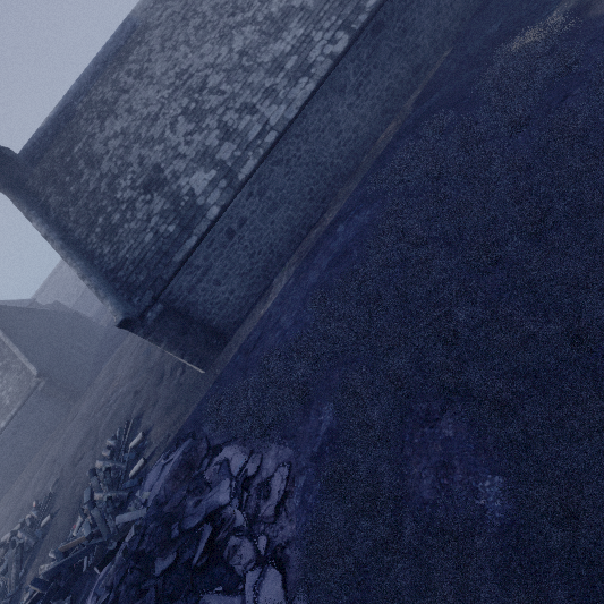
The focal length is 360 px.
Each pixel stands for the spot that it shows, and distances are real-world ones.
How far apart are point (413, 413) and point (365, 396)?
0.80 metres

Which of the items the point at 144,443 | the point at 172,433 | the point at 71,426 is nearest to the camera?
the point at 172,433

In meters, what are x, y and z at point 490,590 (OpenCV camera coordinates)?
(1.87, 2.87, 3.63)

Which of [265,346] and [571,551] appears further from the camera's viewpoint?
[265,346]

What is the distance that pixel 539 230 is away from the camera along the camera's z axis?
5.73 m

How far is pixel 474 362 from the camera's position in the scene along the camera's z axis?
501cm

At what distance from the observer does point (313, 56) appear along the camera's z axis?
11705 millimetres

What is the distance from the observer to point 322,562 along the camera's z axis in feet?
16.9

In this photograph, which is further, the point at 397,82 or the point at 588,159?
the point at 397,82

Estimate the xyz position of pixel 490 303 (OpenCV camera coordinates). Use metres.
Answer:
(2.95, 0.01, 5.65)

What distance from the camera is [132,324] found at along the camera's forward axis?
443 inches

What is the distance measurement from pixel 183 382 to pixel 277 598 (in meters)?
9.29

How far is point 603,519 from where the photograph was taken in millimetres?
3338

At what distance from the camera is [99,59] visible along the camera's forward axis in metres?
14.4

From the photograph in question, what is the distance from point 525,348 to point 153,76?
15005 millimetres

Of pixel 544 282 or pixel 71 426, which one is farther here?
pixel 71 426

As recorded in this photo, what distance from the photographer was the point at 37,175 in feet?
45.4

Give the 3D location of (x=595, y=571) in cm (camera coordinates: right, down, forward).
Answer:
(260, 239, 322)

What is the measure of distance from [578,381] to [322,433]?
4341mm

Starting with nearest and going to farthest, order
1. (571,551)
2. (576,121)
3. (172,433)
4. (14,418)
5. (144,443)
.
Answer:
(571,551) → (576,121) → (172,433) → (144,443) → (14,418)

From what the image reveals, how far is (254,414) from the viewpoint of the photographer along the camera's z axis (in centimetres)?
835

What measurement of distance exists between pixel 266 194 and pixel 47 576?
13494 millimetres

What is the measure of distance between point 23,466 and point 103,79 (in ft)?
90.3
